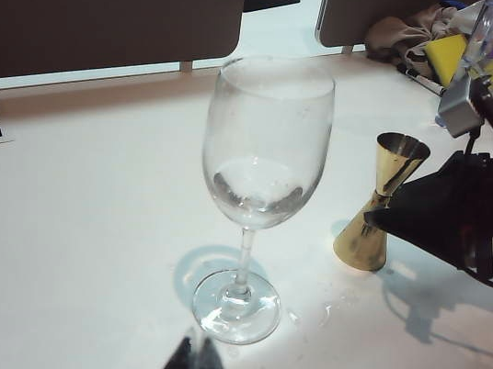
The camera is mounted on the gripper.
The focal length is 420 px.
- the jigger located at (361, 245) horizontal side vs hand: Right.
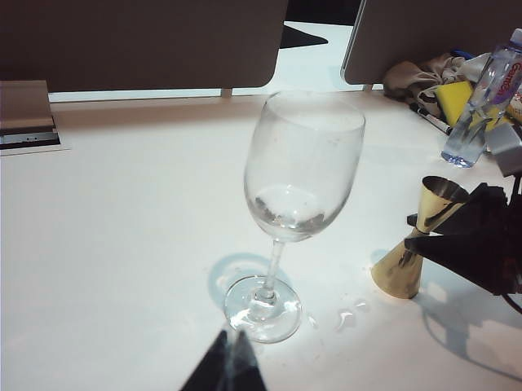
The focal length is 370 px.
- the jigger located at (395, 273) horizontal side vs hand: Right.
